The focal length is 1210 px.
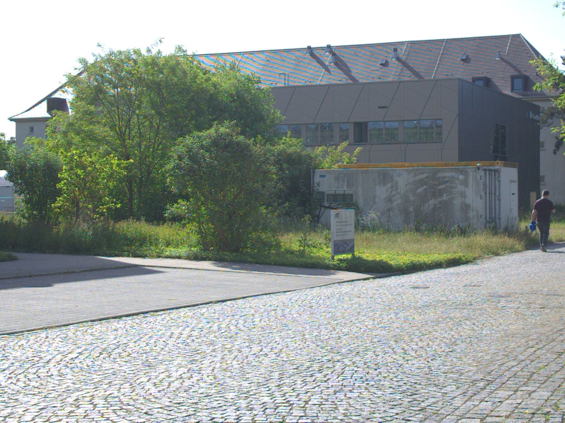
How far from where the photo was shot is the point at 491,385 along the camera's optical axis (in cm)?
968

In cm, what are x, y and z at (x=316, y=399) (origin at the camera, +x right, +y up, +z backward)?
(25, -138, -894)

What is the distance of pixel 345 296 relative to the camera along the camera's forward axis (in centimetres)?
1870

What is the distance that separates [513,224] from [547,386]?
32782mm

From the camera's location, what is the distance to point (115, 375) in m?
10.1

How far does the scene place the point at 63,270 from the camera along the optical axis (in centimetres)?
2254

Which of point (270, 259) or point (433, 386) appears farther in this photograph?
point (270, 259)

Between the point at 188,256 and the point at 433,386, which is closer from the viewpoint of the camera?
the point at 433,386

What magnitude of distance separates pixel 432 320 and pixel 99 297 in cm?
544

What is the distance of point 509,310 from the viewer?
16650 mm

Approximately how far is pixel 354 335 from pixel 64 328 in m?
3.46

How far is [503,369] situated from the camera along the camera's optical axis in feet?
35.0

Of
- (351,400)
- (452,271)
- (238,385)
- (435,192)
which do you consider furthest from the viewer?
(435,192)

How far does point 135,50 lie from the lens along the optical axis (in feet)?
146

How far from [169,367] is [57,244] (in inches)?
741

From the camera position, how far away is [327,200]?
137 feet

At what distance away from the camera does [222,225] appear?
2888cm

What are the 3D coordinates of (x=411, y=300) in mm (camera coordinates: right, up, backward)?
(1896, -1309, -17865)

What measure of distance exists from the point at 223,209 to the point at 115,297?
32.5ft

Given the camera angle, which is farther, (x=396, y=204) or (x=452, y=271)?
(x=396, y=204)

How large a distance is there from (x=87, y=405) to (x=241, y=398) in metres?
1.16

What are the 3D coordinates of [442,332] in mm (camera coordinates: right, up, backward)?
(1811, -1357, -13675)

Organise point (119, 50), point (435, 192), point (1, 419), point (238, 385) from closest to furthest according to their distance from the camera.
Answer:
point (1, 419) < point (238, 385) < point (435, 192) < point (119, 50)
